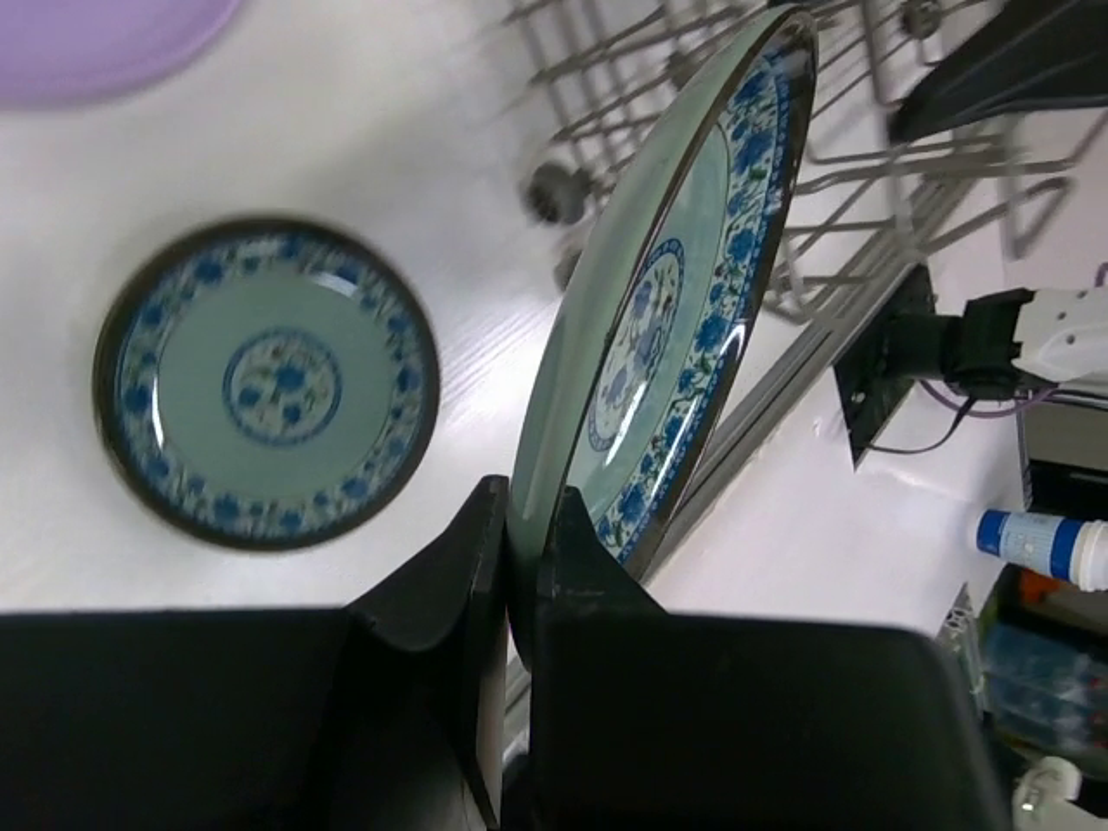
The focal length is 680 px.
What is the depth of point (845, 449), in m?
0.653
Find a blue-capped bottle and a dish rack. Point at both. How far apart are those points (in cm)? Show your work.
Blue-capped bottle: at (1041, 542), depth ~ 85.1 cm
Dish rack: at (849, 165), depth ~ 59.4 cm
Offset across the image ~ 52.0 cm
Depth offset = 85.1 - 59.4 = 25.7 cm
Distance = sqrt(offset across the image**2 + depth offset**2) = sqrt(52.0**2 + 25.7**2) = 58.0 cm
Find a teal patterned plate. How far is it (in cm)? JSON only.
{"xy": [679, 310], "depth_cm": 20.1}
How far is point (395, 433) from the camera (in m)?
0.342
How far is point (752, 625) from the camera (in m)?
0.034
